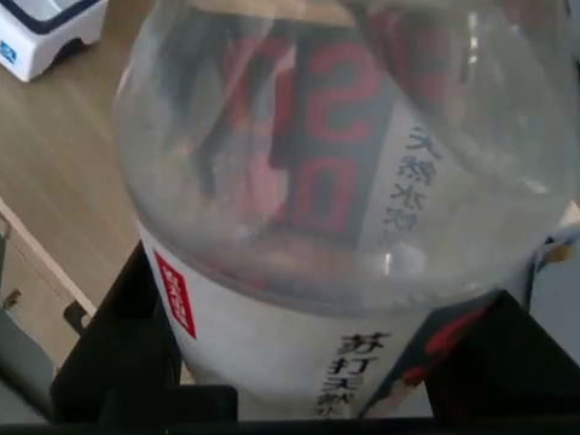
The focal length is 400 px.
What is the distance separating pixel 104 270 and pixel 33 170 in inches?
4.61

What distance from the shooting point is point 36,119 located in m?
0.37

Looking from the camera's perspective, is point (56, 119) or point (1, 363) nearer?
point (56, 119)

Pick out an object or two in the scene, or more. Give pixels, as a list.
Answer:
- water bottle (353, 181)

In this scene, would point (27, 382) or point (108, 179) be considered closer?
point (108, 179)

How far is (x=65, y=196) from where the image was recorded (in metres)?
0.37

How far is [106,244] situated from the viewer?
37.9 centimetres

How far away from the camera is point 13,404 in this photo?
0.79 metres

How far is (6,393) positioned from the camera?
2.595 ft

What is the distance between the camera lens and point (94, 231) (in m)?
0.38

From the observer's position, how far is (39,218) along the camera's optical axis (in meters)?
0.35

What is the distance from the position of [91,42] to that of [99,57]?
1.7 cm

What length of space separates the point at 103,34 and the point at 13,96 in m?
0.14

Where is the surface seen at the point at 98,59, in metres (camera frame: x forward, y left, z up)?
(0.437, 0.224, 0.185)

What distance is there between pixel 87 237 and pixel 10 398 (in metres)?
0.69

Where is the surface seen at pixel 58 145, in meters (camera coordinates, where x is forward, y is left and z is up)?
(0.377, 0.235, 0.073)

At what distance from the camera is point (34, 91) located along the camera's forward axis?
1.243 ft
